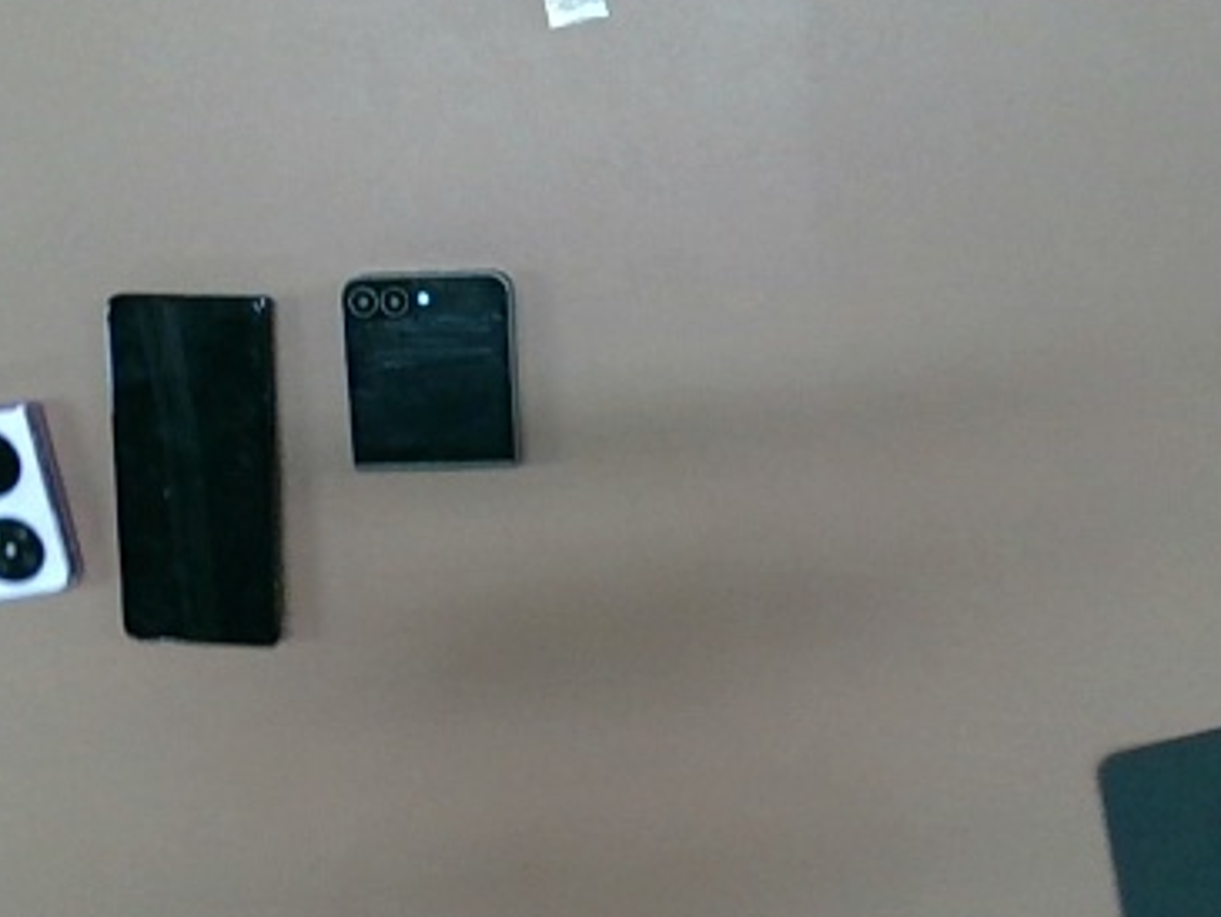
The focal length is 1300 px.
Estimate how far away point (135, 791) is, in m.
0.617
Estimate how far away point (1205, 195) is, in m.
0.524
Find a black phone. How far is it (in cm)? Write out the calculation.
Location: (429, 336)
Opposite edges: (426, 276), (434, 467)
Apparent size = √((434 - 426)² + (467 - 276)²) = 191 px
Actual size ≈ 8.2 cm
Depth = focal length × actual size / apparent size = 1300 × 8.2 / 191 = 55.8 cm
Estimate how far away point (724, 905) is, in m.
0.619
